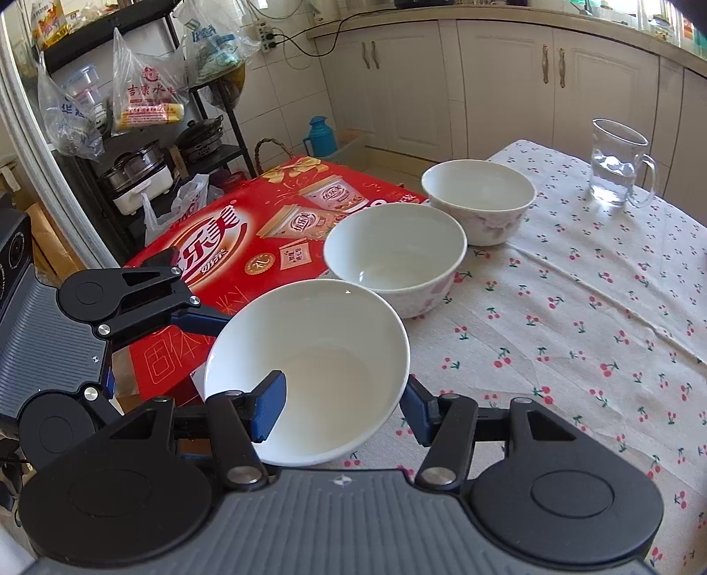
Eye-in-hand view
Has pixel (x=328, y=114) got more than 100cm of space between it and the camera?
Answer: yes
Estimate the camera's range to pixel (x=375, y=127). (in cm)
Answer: Pixel (x=375, y=127) sits about 153.6cm away.
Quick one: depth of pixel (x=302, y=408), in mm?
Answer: Around 168mm.
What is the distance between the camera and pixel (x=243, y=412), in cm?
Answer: Somewhere near 9.9cm.
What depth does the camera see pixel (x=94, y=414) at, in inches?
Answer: I'd say 4.4in.
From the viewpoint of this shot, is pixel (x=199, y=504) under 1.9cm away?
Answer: no
